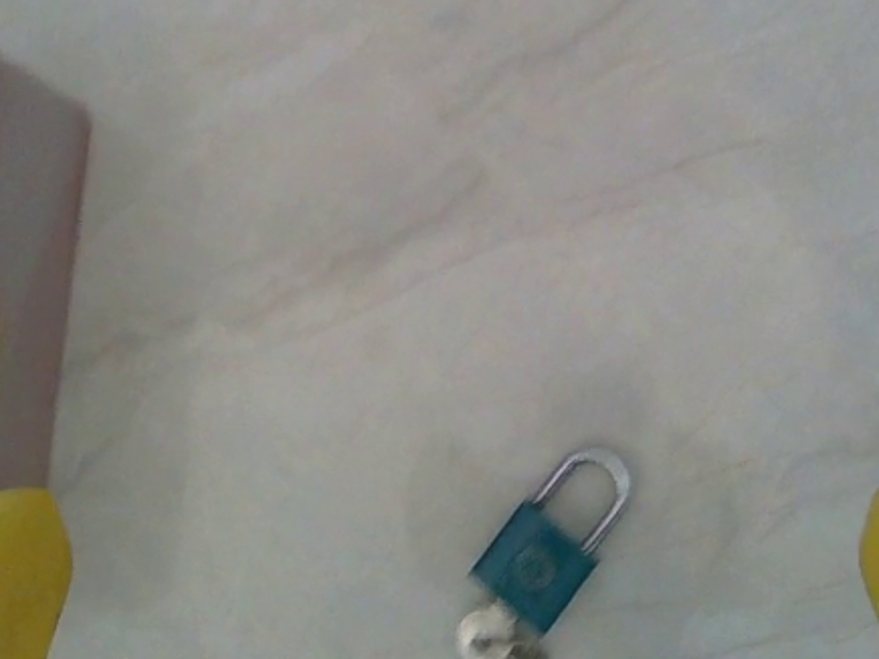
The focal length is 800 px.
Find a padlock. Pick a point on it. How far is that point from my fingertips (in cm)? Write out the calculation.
Where the fingertips would meet: at (461, 528), depth ≈ 9.3 cm
Padlock: at (532, 569), depth ≈ 20.8 cm
Ahead = object depth - fingertip depth = 20.8 - 9.3 = 11.5 cm
Right of the fingertips ≈ 2.0 cm
Down from the fingertips ≈ 5.4 cm
Straight-line distance = sqrt(ahead^2 + right^2 + down^2) = sqrt(11.5^2 + 2.0^2 + 5.4^2) = 12.9 cm
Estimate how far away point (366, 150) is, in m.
0.25
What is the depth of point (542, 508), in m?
0.22
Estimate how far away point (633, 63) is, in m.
0.24
